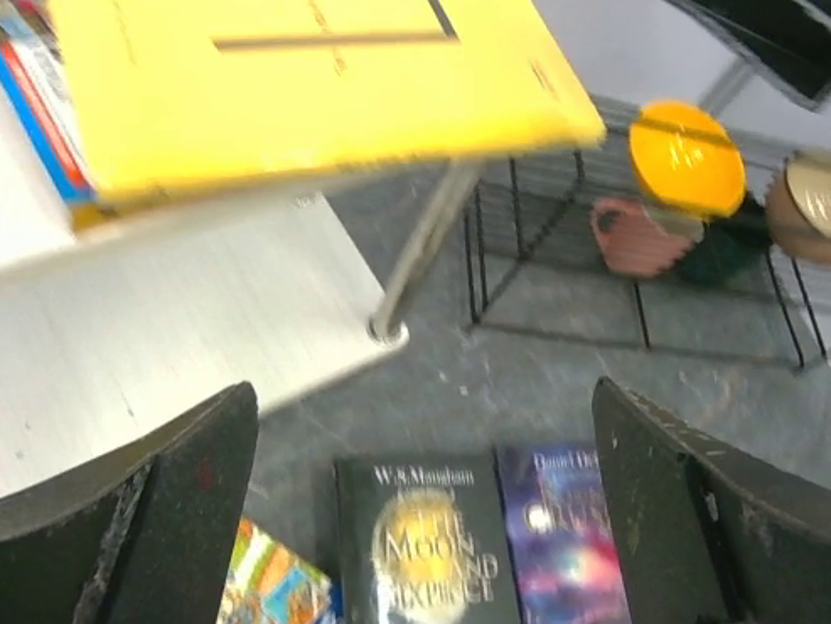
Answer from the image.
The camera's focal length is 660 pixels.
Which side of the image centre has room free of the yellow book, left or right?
right
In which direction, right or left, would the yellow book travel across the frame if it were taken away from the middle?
left
